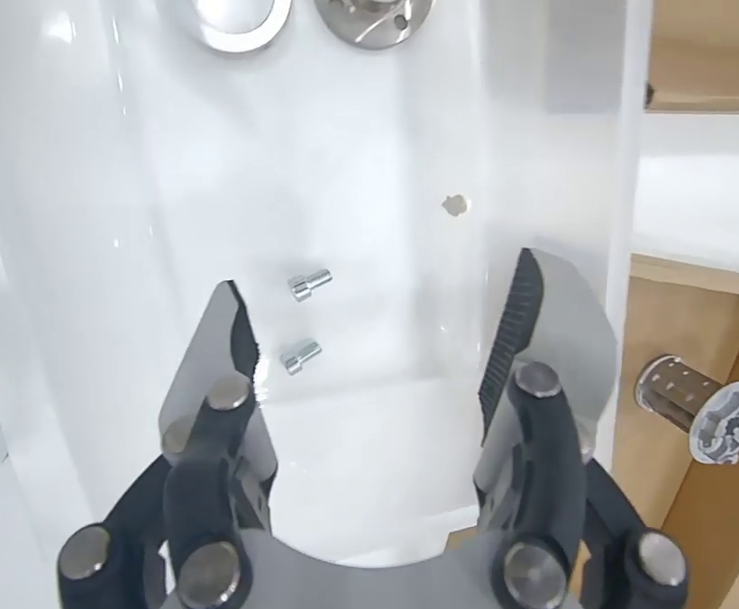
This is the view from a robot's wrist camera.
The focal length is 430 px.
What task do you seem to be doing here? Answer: I seem to be picking small metal parts out of a white bin.
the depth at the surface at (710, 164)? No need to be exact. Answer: 10 inches
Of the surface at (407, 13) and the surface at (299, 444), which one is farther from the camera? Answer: the surface at (299, 444)
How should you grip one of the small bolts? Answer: Close the fingertips gently across its thicker head, keeping clear of the other bolt and the bin's floor.
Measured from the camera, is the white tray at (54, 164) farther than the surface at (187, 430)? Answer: yes
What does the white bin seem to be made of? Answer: Smooth, glossy plastic
